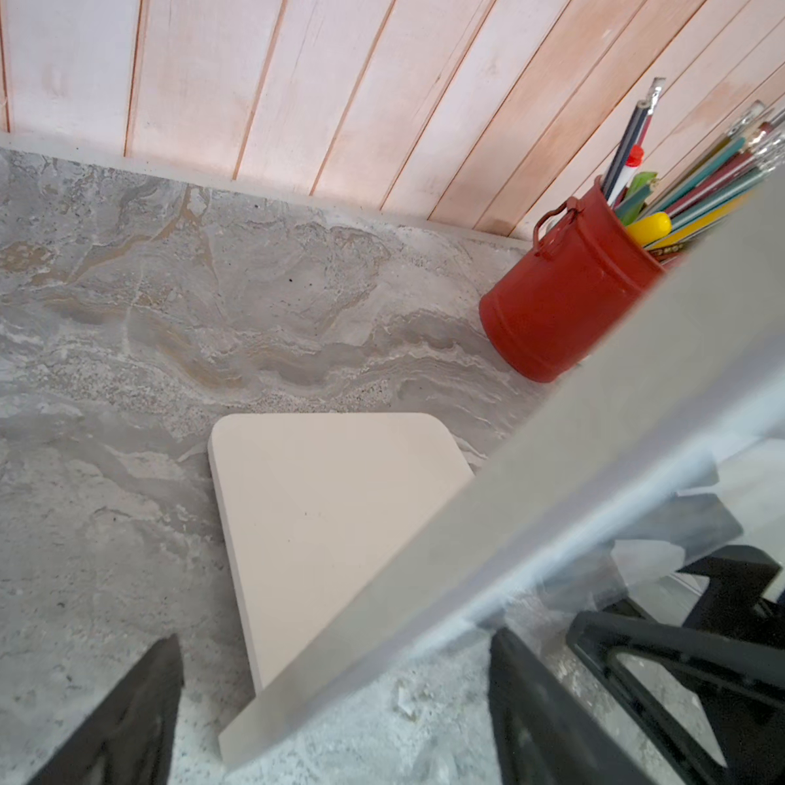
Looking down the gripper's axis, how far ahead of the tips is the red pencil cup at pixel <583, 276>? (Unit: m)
about 0.238 meters
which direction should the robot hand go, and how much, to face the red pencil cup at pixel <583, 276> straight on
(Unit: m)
0.168 meters right, 0.025 meters up
